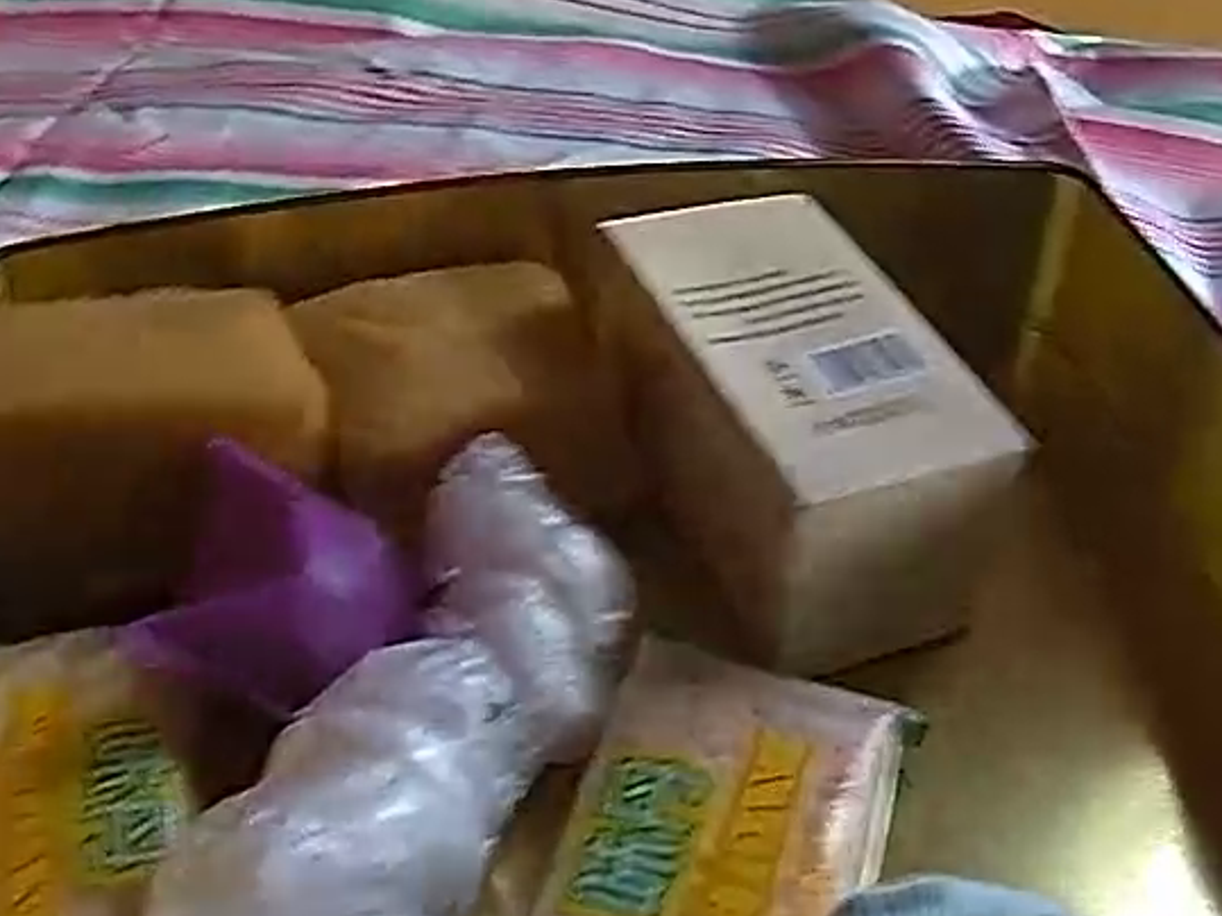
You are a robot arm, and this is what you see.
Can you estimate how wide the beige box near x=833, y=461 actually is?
6.6 centimetres.
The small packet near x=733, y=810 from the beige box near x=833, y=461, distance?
6.6 centimetres.
